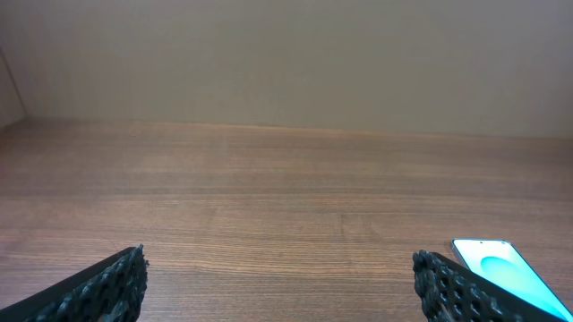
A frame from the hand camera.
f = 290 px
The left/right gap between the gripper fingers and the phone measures 23 centimeters to the right.
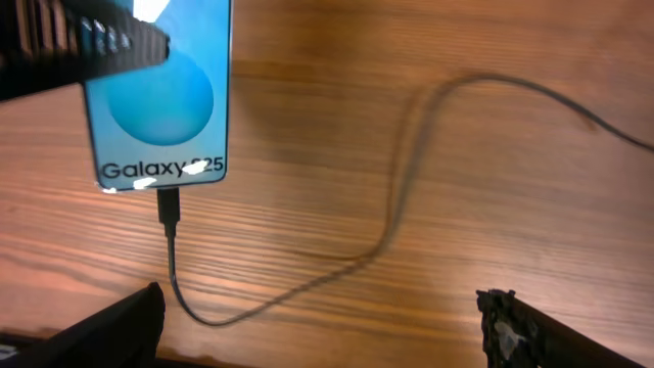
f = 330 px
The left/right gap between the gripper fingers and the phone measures 9 centimeters to the left.
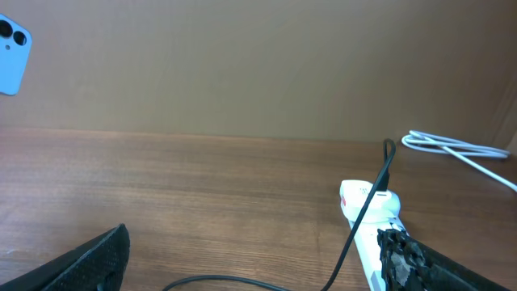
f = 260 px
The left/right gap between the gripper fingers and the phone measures 23 centimeters to the left.
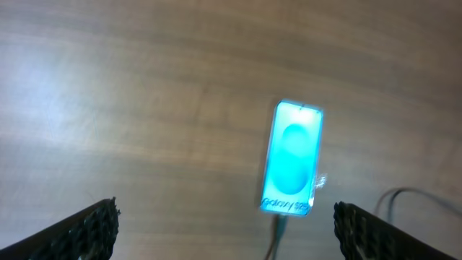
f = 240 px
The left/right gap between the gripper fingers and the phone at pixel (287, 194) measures 7 centimeters to the right.
